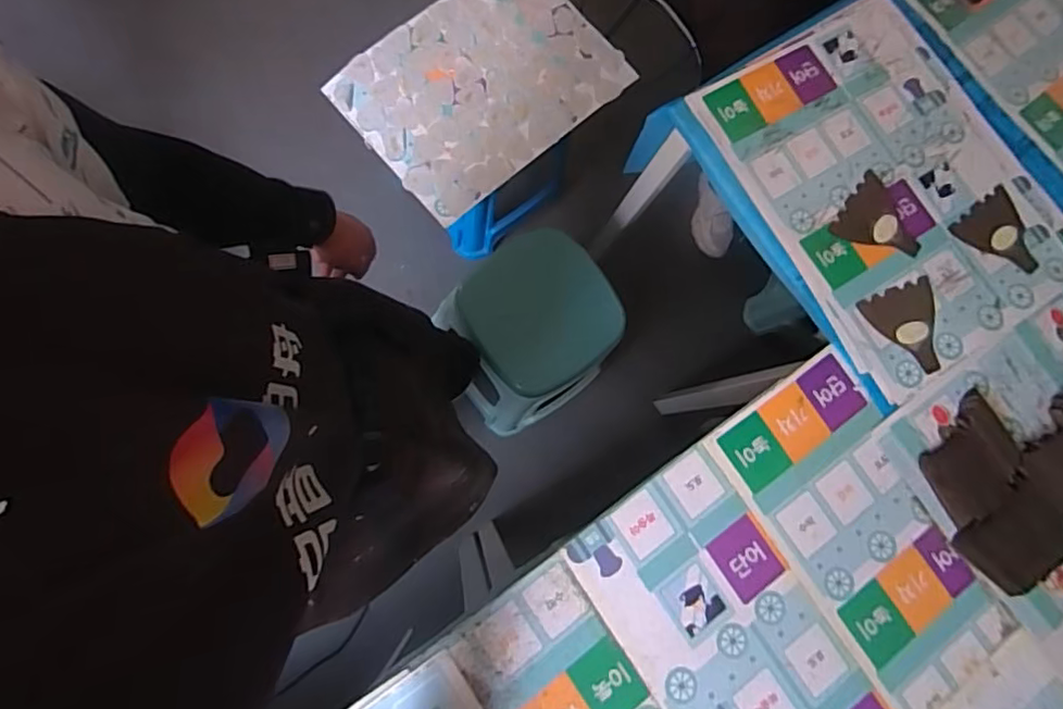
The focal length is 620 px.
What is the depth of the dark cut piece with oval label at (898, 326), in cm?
88.4
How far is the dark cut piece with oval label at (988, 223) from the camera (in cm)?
93.9
